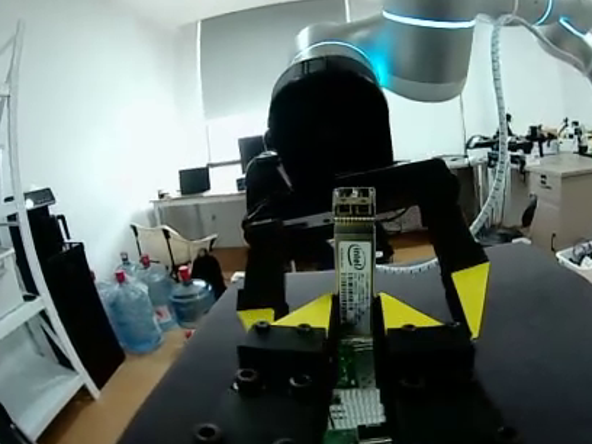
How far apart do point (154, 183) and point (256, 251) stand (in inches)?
114.40

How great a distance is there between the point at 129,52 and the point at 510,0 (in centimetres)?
295.6

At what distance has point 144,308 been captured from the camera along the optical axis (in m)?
1.602

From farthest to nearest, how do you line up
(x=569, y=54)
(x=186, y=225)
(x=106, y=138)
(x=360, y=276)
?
(x=186, y=225) > (x=106, y=138) > (x=569, y=54) > (x=360, y=276)

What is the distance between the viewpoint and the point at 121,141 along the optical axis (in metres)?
2.232

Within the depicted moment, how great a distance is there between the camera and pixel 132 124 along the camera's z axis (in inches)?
93.46

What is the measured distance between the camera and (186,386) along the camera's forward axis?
0.351 m

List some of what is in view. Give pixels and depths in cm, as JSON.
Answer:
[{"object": "optical module", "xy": [354, 247], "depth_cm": 10.2}]

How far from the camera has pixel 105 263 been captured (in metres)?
1.989

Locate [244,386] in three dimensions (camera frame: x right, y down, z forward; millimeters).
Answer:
(-15, 44, 72)

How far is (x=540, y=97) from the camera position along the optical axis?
7.148ft

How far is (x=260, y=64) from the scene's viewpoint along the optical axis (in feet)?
9.329

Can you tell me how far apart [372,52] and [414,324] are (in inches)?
11.02

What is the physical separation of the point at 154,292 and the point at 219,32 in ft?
8.855

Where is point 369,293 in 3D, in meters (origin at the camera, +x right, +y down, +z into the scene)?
(0.025, 0.026, 0.104)

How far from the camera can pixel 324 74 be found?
0.140 m

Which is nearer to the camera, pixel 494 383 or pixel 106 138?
pixel 494 383

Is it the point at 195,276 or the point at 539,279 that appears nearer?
the point at 539,279
